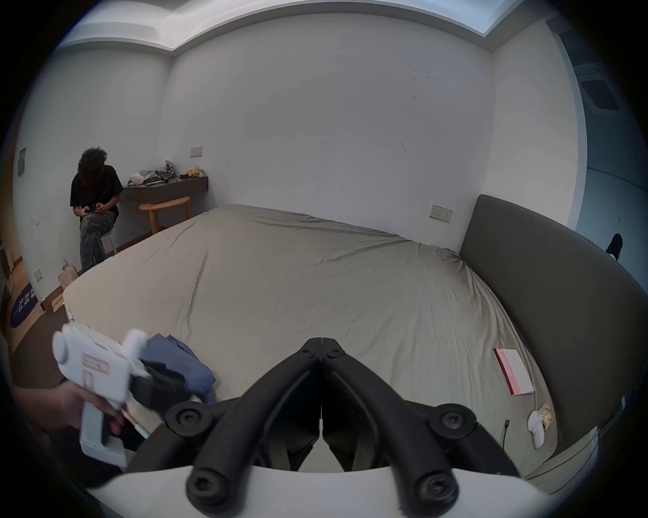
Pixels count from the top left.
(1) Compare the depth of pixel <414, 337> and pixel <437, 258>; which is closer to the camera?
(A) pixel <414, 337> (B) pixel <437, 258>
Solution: A
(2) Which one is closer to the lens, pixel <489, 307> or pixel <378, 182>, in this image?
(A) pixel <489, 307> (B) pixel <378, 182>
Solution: A
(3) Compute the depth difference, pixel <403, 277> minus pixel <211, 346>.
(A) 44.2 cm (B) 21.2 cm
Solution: A
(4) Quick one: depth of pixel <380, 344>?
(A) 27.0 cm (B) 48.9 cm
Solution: B
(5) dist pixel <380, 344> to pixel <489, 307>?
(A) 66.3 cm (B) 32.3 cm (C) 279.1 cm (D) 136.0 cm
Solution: A
